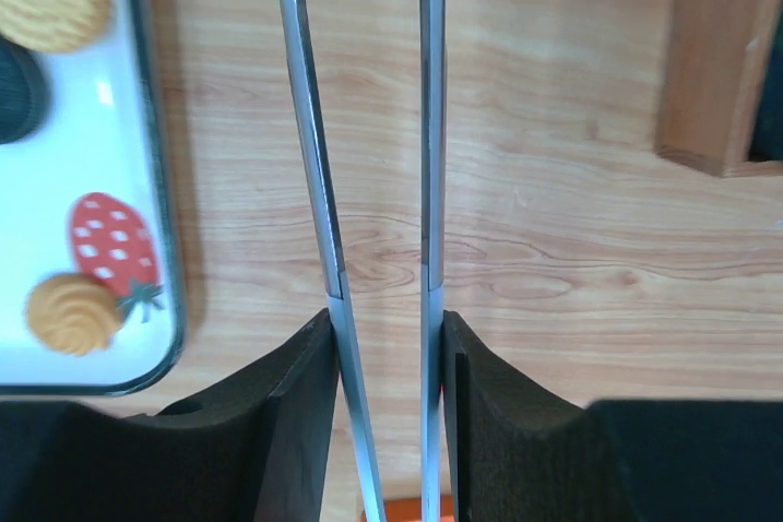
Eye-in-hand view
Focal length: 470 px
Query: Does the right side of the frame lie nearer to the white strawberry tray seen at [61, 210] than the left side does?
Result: no
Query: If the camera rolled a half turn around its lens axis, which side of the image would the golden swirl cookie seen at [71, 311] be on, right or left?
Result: right
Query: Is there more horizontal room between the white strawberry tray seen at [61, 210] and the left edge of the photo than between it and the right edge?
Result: no
